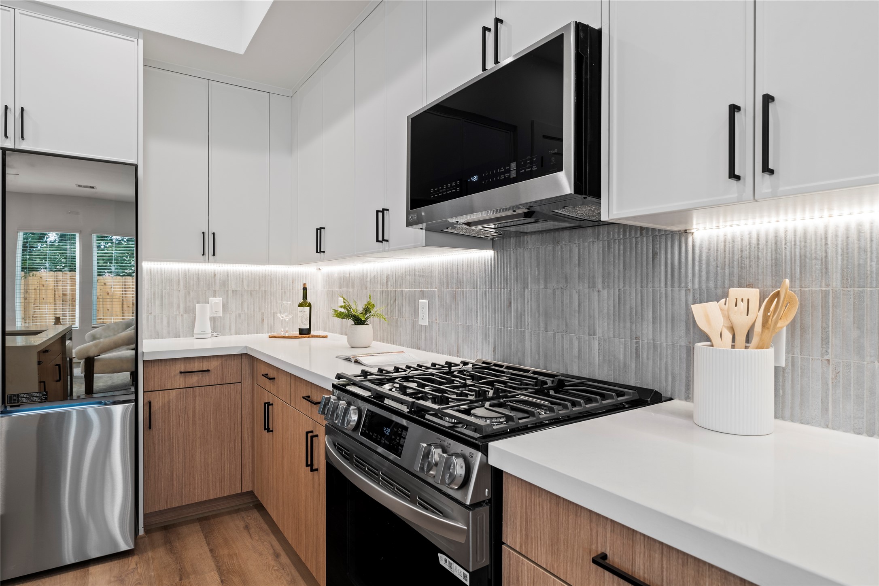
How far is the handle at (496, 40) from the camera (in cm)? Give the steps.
Edges: (498, 17), (498, 63)
Real span ≈ 13.2 cm
Span in the image = 63 - 17 = 46 px
Focal length ≈ 490 px
Distance from the camera = focal length * real span / span in the image = 490 * 13.2 / 46 = 140.6 cm
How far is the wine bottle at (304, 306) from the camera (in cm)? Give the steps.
Edges: (304, 283), (304, 335)
Real span ≈ 33.0 cm
Span in the image = 335 - 283 = 52 px
Distance from the camera = focal length * real span / span in the image = 490 * 33.0 / 52 = 311.0 cm
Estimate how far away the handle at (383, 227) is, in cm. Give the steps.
Edges: (385, 208), (385, 242)
Real span ≈ 13.9 cm
Span in the image = 242 - 208 = 34 px
Distance from the camera = focal length * real span / span in the image = 490 * 13.9 / 34 = 200.3 cm
